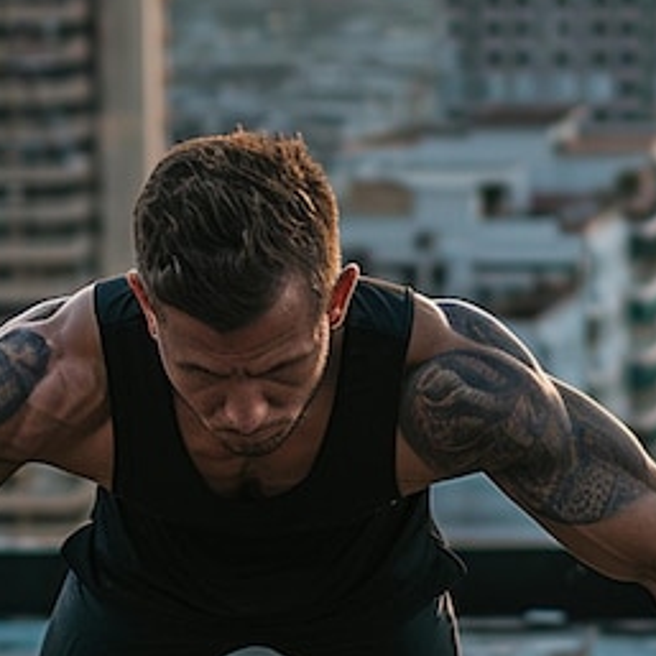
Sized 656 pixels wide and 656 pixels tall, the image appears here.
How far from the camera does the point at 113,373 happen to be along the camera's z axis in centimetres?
335

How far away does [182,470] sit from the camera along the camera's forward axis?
11.2 ft

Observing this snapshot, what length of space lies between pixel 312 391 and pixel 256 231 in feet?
1.07

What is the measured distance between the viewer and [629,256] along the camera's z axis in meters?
68.5

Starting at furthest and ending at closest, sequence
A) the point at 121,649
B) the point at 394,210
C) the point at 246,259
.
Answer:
the point at 394,210
the point at 121,649
the point at 246,259

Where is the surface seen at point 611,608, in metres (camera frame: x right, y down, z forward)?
(0.60, 0.59, 7.41)

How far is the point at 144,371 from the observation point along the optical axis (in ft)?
11.0

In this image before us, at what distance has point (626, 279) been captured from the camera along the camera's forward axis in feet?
224

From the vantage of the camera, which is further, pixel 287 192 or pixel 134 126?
pixel 134 126

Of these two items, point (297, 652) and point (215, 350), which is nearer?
point (215, 350)

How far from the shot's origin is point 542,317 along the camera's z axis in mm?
58998

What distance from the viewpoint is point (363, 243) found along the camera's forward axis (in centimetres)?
6170

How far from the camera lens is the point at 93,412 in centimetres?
339

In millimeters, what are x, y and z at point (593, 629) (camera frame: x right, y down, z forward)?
(554, 629, 7344)

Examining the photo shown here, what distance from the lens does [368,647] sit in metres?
3.64

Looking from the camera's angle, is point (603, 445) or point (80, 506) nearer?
point (603, 445)

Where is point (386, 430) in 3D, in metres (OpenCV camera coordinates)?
(0.06, 0.10, 3.37)

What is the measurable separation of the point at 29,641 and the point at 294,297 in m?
4.34

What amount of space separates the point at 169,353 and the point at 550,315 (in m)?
56.5

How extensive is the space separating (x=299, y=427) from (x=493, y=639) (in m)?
3.90

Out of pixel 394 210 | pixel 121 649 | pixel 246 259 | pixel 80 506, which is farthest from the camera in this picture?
pixel 394 210

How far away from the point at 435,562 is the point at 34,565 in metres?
3.91

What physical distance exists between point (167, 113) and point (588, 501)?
68595mm
